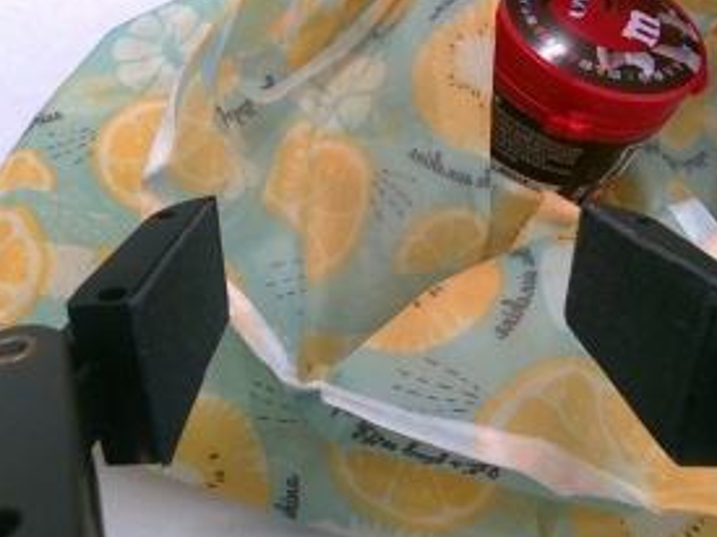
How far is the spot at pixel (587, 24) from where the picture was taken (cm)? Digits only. 15.8
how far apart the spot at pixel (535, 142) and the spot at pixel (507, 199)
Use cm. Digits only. 1.9
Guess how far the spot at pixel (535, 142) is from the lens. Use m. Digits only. 0.164
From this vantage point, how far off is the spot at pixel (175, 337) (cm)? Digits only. 8.3
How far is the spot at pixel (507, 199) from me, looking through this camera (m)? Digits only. 0.163
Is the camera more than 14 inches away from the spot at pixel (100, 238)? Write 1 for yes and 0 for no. 0
